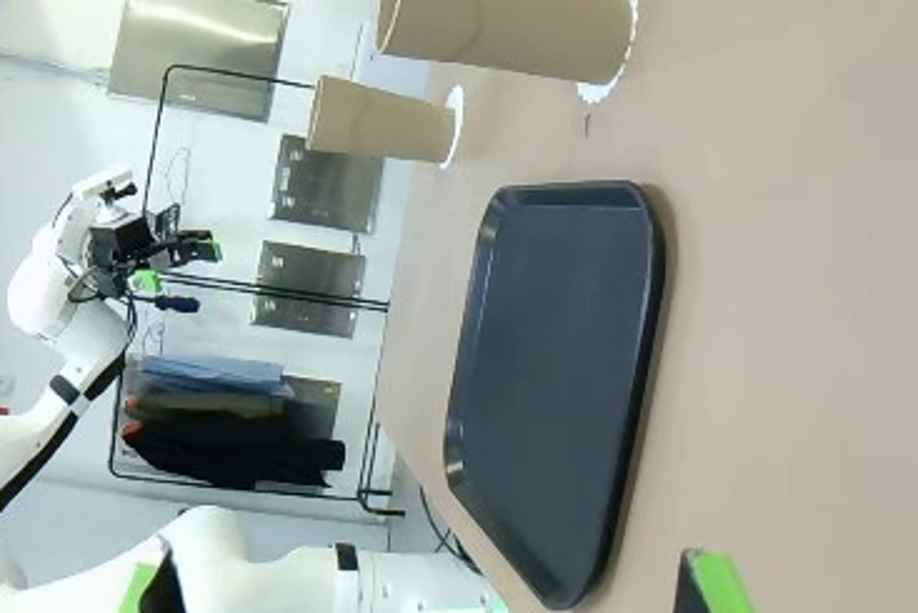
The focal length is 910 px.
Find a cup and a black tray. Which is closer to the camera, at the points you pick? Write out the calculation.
Cup: pixel (471, 6), depth ≈ 53.9 cm
Black tray: pixel (566, 286), depth ≈ 60.8 cm
Depths: 53.9 < 60.8
Answer: cup
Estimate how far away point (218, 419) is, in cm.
411.1
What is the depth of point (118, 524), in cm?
428.2
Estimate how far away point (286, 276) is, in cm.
434.5
